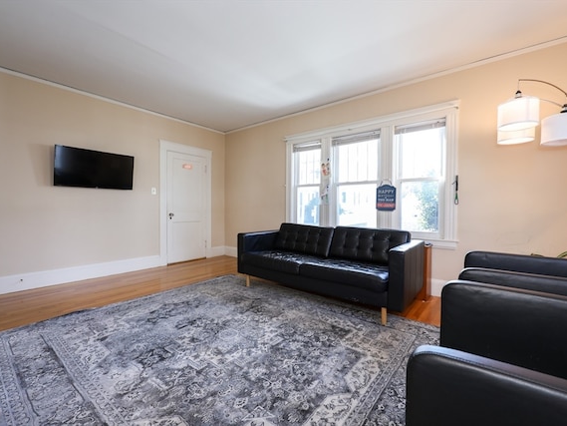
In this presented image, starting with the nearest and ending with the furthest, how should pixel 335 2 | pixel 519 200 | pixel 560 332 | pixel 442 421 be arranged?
pixel 442 421 → pixel 560 332 → pixel 335 2 → pixel 519 200

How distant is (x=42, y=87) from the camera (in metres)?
3.53

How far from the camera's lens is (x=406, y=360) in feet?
5.83

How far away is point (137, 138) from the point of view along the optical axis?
4448 mm

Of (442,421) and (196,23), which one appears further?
(196,23)

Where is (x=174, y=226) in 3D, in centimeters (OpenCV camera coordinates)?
(-206, 27, 501)

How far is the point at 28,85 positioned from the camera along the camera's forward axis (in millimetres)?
3425

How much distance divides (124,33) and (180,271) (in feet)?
10.7

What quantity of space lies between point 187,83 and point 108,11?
1.28 metres

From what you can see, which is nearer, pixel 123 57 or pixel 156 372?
pixel 156 372

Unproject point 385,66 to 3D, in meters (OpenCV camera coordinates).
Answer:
(1.20, -1.72, 2.97)

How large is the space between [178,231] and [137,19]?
11.5ft

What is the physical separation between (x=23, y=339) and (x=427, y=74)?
15.9 ft

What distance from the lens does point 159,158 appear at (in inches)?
187

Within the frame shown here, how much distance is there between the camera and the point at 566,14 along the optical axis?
6.87 feet

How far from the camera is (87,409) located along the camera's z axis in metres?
1.41

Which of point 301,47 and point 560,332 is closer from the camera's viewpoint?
point 560,332

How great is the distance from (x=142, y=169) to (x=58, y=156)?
1126 millimetres

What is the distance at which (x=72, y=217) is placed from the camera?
12.5 ft

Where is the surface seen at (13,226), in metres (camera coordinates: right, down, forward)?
(-3.36, 0.18, 3.36)

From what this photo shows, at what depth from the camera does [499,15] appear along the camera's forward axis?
213 centimetres

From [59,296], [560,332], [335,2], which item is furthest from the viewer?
[59,296]

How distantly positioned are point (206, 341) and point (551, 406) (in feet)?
6.71
